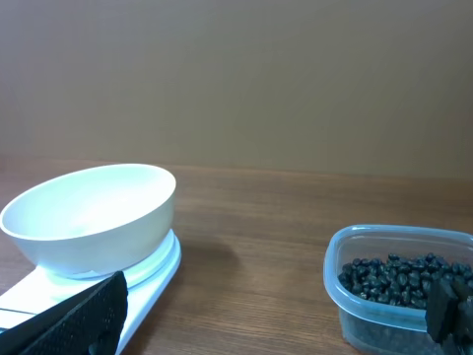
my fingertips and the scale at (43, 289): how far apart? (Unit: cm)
The gap is 34.6 cm.
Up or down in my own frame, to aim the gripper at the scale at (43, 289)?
You'd move down.
